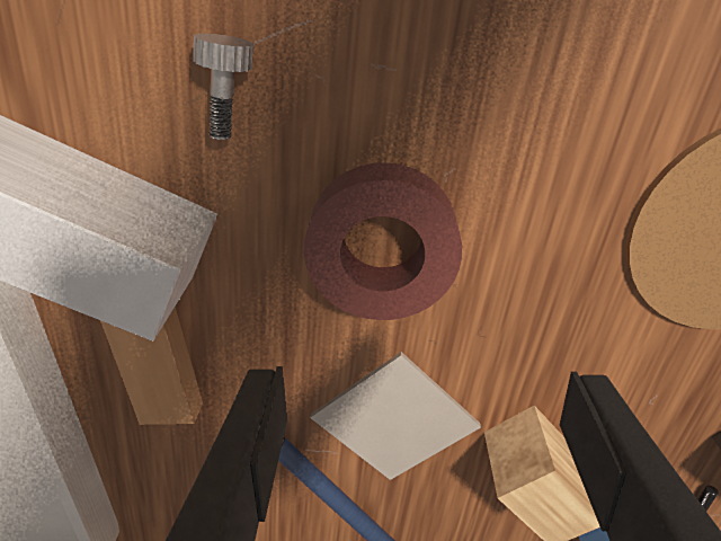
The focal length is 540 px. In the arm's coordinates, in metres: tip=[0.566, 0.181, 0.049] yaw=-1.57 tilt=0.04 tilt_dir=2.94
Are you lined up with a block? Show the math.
Block: at (94, 233)
Going straight down, the gripper lands at: (408, 208)
Offset right in the image ≈ -0.102 m
Offset up in the image ≈ 0.010 m, ignoring height (the point only appears below the landing spot because of the viewpoint)
Image right, in the arm's axes = (cos(yaw), sin(yaw)) = (cos(-1.57), sin(-1.57)) = (0.001, -1.000)
Image up, in the arm's axes = (-sin(yaw), cos(yaw)) = (1.000, 0.001)
Move = offset right × image right + offset up × image up = -0.102 × (0.001, -1.000) + 0.010 × (1.000, 0.001) = (0.010, 0.102) m
New position = tip + move = (0.566, 0.181) + (0.010, 0.102) = (0.576, 0.283) m
Length of the move = √(0.010² + 0.102²) = 0.102 m
Lined up (within 0.02 m)? 0.102 ≥ 0.02, so no
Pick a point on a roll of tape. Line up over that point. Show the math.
Roll of tape: at (392, 282)
Going straight down, the gripper lands at: (408, 208)
Offset right in the image ≈ -0.006 m
Offset up in the image ≈ -0.026 m
Image right, in the arm's axes = (cos(yaw), sin(yaw)) = (cos(-1.57), sin(-1.57)) = (0.001, -1.000)
Image up, in the arm's axes = (-sin(yaw), cos(yaw)) = (1.000, 0.001)
Move = offset right × image right + offset up × image up = -0.006 × (0.001, -1.000) + (-0.026) × (1.000, 0.001) = (-0.026, 0.006) m
New position = tip + move = (0.566, 0.181) + (-0.026, 0.006) = (0.540, 0.187) m
Length of the move = √((-0.026)² + 0.006²) = 0.027 m
Lined up before the move (within 0.02 m)? 0.027 ≥ 0.02, so no
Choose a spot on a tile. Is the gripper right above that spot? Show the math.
Tile: at (395, 417)
Going straight down, the gripper lands at: (408, 208)
Offset right in the image ≈ -0.002 m
Offset up in the image ≈ -0.110 m
Image right, in the arm's axes = (cos(yaw), sin(yaw)) = (cos(-1.57), sin(-1.57)) = (0.001, -1.000)
Image up, in the arm's axes = (-sin(yaw), cos(yaw)) = (1.000, 0.001)
Move = offset right × image right + offset up × image up = -0.002 × (0.001, -1.000) + (-0.110) × (1.000, 0.001) = (-0.110, 0.002) m
New position = tip + move = (0.566, 0.181) + (-0.110, 0.002) = (0.456, 0.183) m
Length of the move = √((-0.110)² + 0.002²) = 0.110 m
Lined up (within 0.02 m)? 0.110 ≥ 0.02, so no
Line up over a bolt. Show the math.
Bolt: at (223, 67)
Going straight down, the gripper lands at: (408, 208)
Offset right in the image ≈ -0.061 m
Offset up in the image ≈ 0.056 m
Image right, in the arm's axes = (cos(yaw), sin(yaw)) = (cos(-1.57), sin(-1.57)) = (0.001, -1.000)
Image up, in the arm's axes = (-sin(yaw), cos(yaw)) = (1.000, 0.001)
Move = offset right × image right + offset up × image up = -0.061 × (0.001, -1.000) + 0.056 × (1.000, 0.001) = (0.056, 0.061) m
New position = tip + move = (0.566, 0.181) + (0.056, 0.061) = (0.622, 0.242) m
Length of the move = √(0.056² + 0.061²) = 0.083 m
Lined up before the move (within 0.02 m)? 0.083 ≥ 0.02, so no
